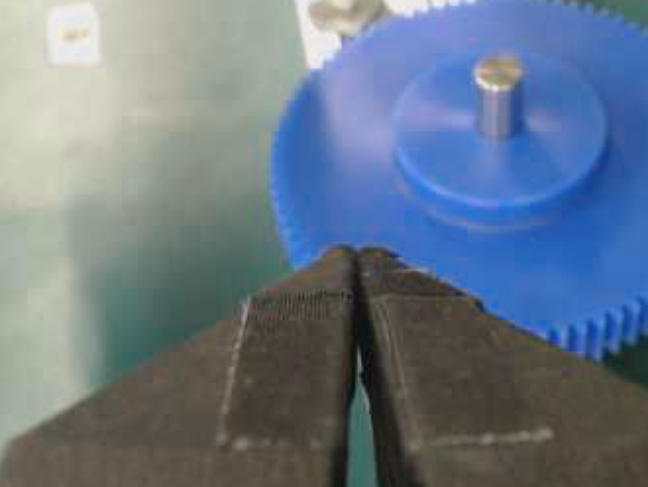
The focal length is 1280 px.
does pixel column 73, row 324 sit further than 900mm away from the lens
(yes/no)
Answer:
No.
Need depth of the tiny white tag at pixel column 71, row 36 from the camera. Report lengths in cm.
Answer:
45.6
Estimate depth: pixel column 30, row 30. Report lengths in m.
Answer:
0.460
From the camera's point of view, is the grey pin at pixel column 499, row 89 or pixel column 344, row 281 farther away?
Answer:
grey pin at pixel column 499, row 89
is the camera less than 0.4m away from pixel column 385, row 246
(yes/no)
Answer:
Yes.
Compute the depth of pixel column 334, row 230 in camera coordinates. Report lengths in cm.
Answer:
32.0
